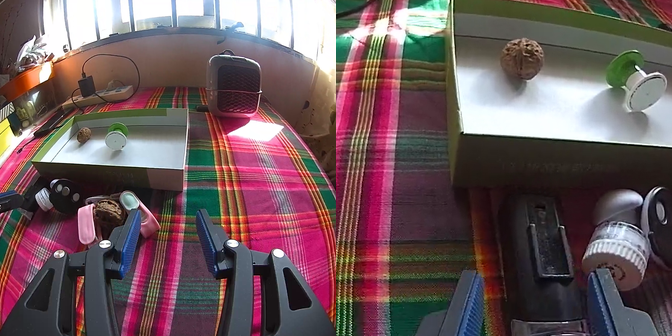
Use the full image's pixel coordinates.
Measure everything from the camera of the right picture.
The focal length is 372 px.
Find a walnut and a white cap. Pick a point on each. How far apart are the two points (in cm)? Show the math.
Walnut: at (522, 58), depth ≈ 22.5 cm
White cap: at (616, 253), depth ≈ 14.3 cm
Difference in the image plane ≈ 11.4 cm
Depth difference = 22.5 − 14.3 = 8.2 cm
Distance = √(difference in the image plane² + depth difference²) = √(11.4² + 8.2²) = 14.0 cm
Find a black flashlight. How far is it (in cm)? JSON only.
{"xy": [544, 271], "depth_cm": 13.4}
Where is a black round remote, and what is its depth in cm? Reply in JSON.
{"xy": [670, 225], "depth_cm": 16.7}
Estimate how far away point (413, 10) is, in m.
0.278
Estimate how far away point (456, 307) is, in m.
0.094
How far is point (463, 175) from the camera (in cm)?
16.7
